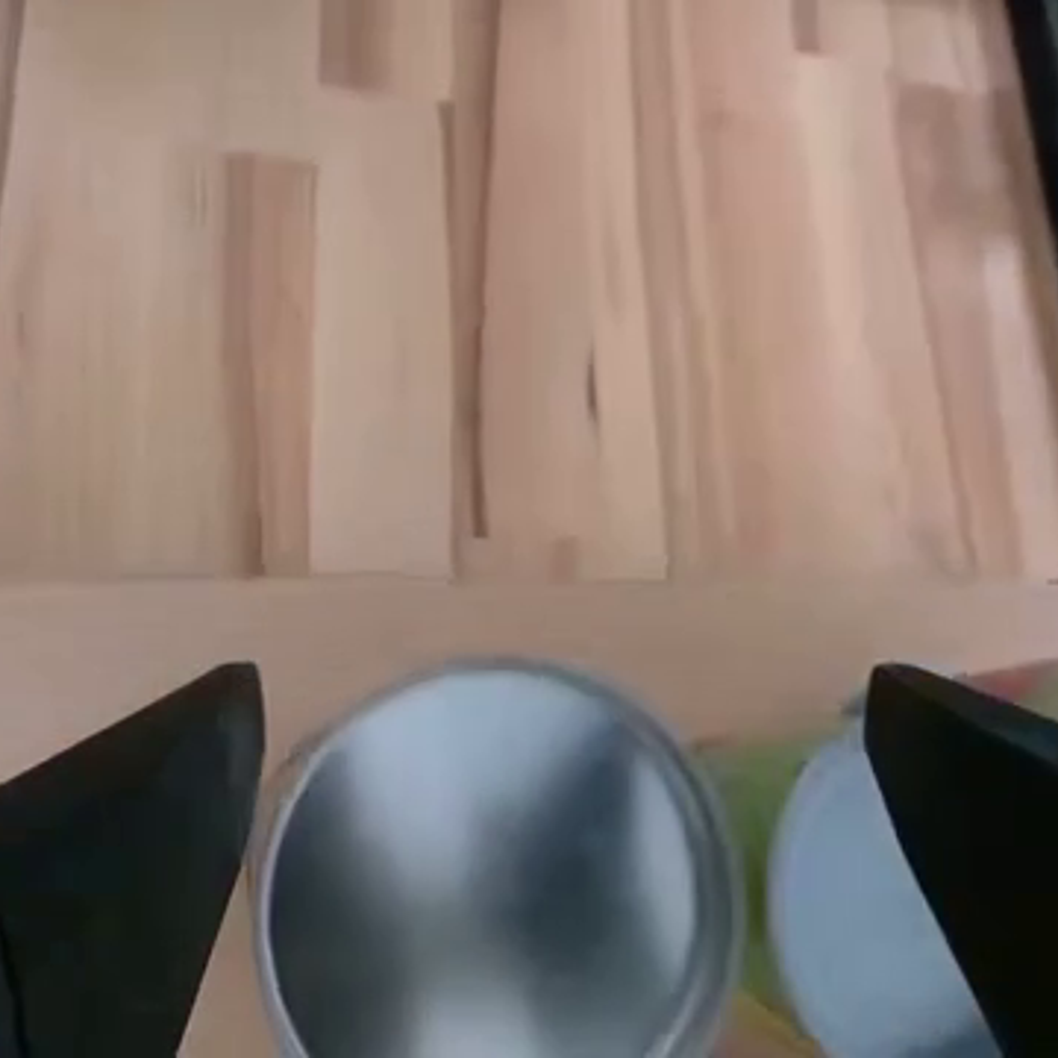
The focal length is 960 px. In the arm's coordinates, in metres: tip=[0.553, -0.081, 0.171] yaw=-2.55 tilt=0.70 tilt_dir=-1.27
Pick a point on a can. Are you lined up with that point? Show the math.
Can: pixel (492, 868)
Where the gripper would land, going straight down: (515, 725)
Gap right in the image ≈ -0.003 m
Gap up in the image ≈ -0.020 m
Image right, in the arm's axes = (cos(yaw), sin(yaw)) = (cos(-2.55), sin(-2.55)) = (-0.830, -0.558)
Image up, in the arm's axes = (-sin(yaw), cos(yaw)) = (0.558, -0.830)
Move = gap right · image right + gap up · image up = -0.003 · (-0.830, -0.558) + (-0.020) · (0.558, -0.830) = (-0.009, 0.018) m
Target = tip + move = (0.553, -0.081) + (-0.009, 0.018) = (0.544, -0.063) m
Distance to move = √((-0.009)² + 0.018²) = 0.02012 m
Lined up (within 0.02 m)? 0.02012 ≥ 0.02, so no
